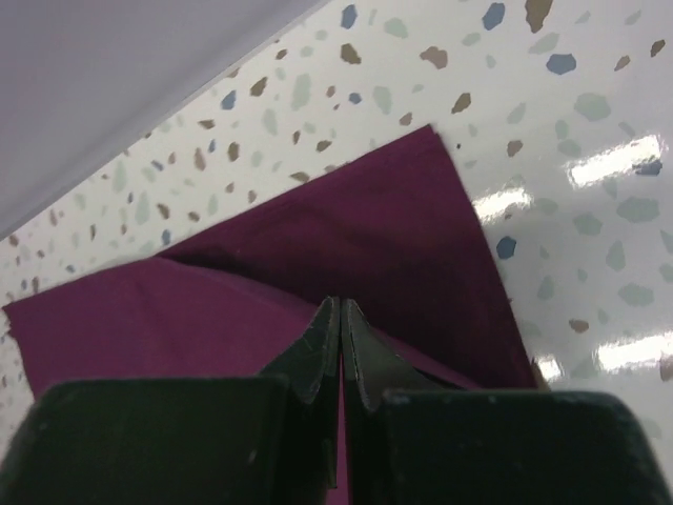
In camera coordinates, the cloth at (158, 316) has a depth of 41.7 cm.
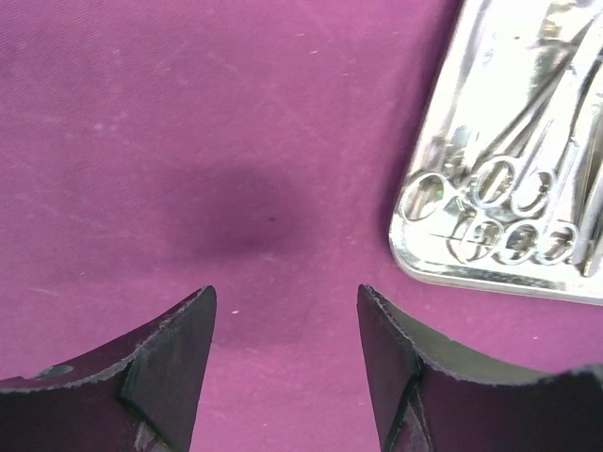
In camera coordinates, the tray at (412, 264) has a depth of 19.3 cm.
